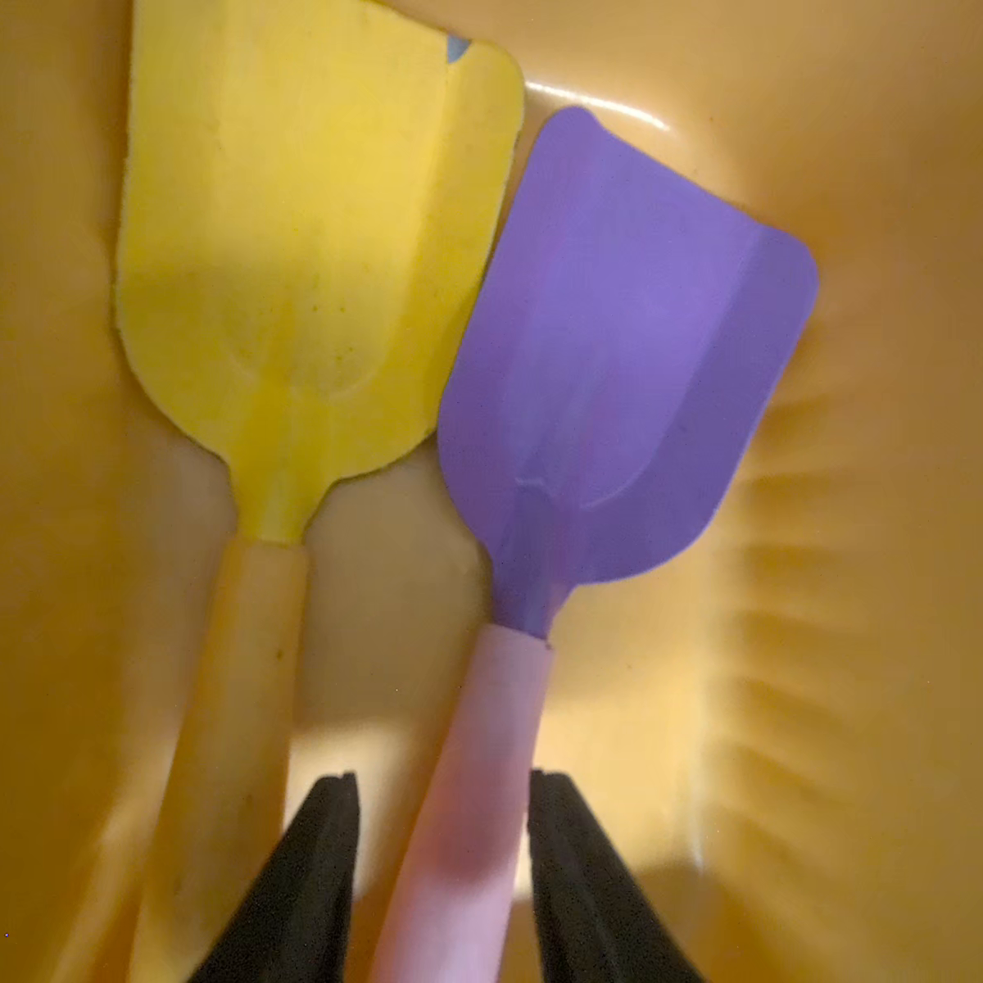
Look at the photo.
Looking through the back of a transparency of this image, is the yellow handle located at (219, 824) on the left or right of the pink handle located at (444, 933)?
Right.
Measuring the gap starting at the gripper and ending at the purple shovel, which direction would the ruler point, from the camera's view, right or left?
Right.
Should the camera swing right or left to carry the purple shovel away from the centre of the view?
Left.
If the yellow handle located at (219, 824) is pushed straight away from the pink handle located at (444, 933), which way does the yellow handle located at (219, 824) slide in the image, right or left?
Left.
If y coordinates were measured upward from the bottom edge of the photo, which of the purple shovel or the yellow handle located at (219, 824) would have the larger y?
The purple shovel.
